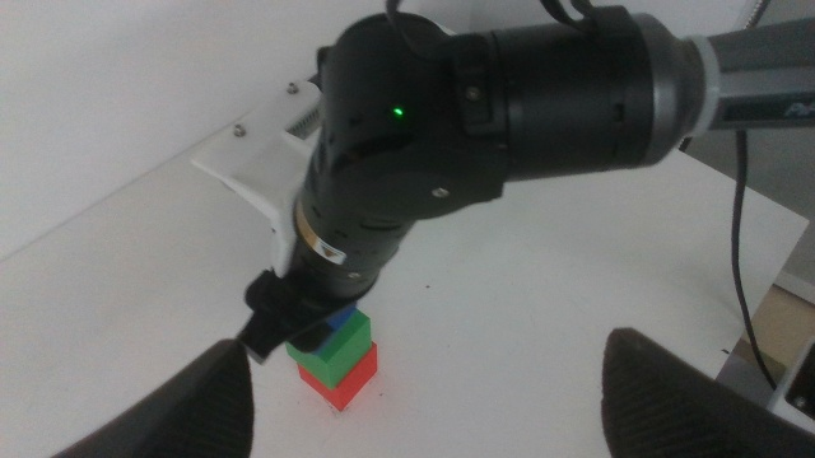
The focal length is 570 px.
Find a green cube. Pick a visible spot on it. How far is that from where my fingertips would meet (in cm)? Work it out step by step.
Where the fingertips would meet: pixel (431, 370), depth: about 11.9 cm
Green cube: pixel (329, 363), depth: about 43.5 cm
Ahead = object depth - fingertip depth = 43.5 - 11.9 = 31.6 cm
Right of the fingertips: about -6.8 cm
Down from the fingertips: about 7.1 cm
Straight-line distance = sqrt(ahead^2 + right^2 + down^2) = sqrt(31.6^2 + (-6.8)^2 + 7.1^2) = 33.1 cm
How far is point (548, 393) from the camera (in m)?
0.520
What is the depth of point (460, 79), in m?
0.194
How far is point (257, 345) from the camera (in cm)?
33.2
